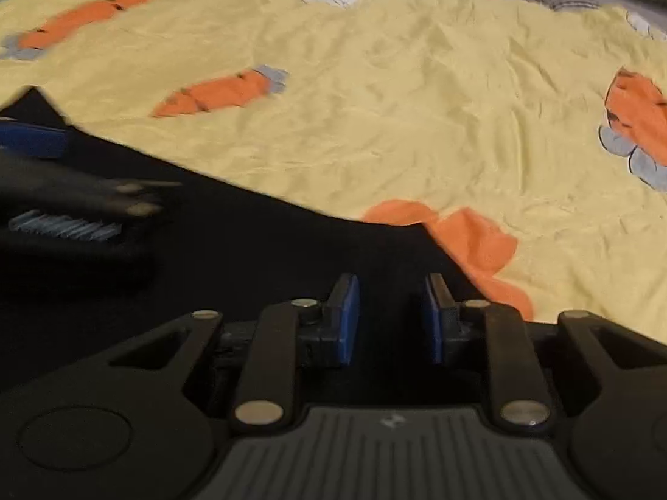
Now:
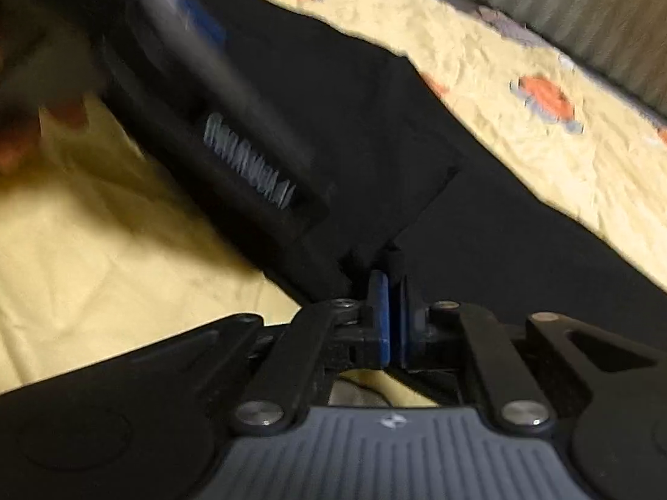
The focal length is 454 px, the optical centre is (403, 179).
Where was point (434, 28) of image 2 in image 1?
[464, 57]
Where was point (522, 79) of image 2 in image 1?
[608, 100]
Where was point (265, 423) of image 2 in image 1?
on the gripper
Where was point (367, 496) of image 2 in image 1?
on the gripper
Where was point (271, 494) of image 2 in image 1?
on the gripper
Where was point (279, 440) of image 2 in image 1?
on the gripper
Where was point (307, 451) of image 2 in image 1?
on the gripper
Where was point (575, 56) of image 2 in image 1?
out of view
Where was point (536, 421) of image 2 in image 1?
on the gripper
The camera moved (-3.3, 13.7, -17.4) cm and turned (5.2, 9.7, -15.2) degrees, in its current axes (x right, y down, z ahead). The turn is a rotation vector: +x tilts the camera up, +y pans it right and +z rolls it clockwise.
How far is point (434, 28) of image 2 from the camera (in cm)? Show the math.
In image 1: (464, 57)
Lens distortion: small
Corrected for the turn = (464, 57) rotated by (-5.2, -9.7, 15.2) degrees = (411, 111)
Parallax in y = 111 - 28 = 83 px
Pixels from centre = 111 - 179 = -68 px
Depth = (focal length * move down - pixels from centre * move ahead) / parallax = (454 * 13.7 - (-68) * (-17.4)) / 83 = (6219.8 - 1183.2) / 83 = 5036.6 / 83 = 60.7 cm
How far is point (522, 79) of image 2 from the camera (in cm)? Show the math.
In image 1: (608, 100)
Lens distortion: too large to triangulate
Depth ≈ 59.5 cm
